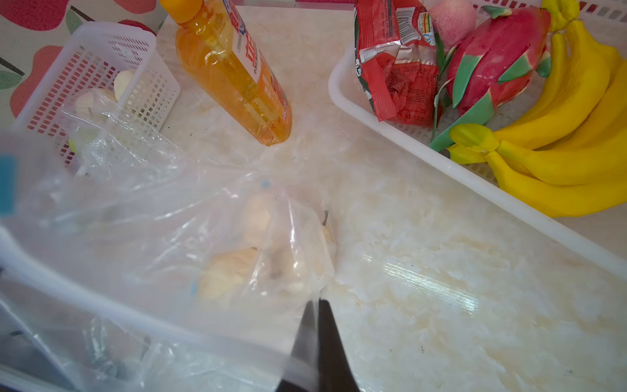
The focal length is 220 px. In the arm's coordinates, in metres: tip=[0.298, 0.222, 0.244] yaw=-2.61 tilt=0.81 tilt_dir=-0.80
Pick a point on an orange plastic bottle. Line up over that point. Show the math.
Orange plastic bottle: at (233, 78)
Spot straight below the gripper: (356, 281)
Error right in the picture ≈ -0.121 m
Error up in the picture ≈ 0.215 m
Picture right, in the arm's axes = (cos(yaw), sin(yaw)) = (cos(-2.61), sin(-2.61)) = (-0.862, -0.507)
Picture up, in the arm's axes = (-sin(yaw), cos(yaw)) = (0.507, -0.862)
Move = error right × picture right + error up × picture up = -0.121 × (-0.862, -0.507) + 0.215 × (0.507, -0.862) = (0.213, -0.124) m
Goal = tip + move = (0.298, 0.222) + (0.213, -0.124) = (0.511, 0.098) m
Distance to move = √(0.213² + (-0.124)²) = 0.246 m
Lined up before moving (within 0.02 m)? 0.246 ≥ 0.02, so no
